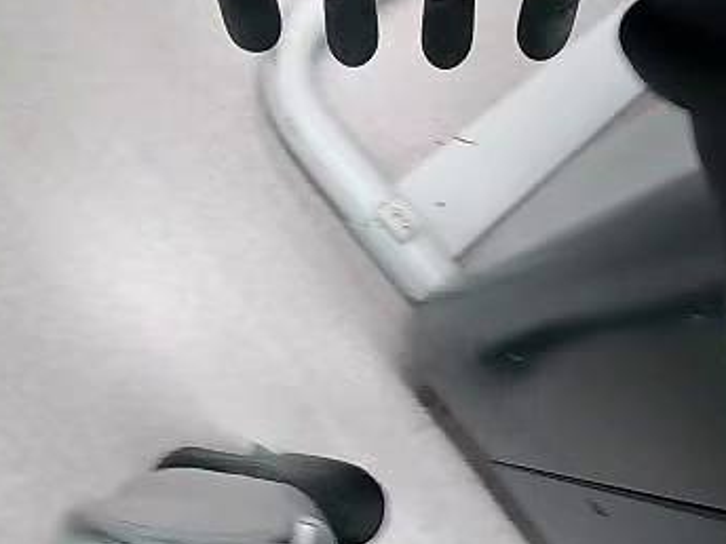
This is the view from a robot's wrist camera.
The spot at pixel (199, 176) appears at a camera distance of 59.8cm.
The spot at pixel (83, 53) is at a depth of 60.5cm.
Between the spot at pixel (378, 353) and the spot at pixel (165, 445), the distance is 18.8cm.
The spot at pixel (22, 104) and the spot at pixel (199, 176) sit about 15.6cm from each other.
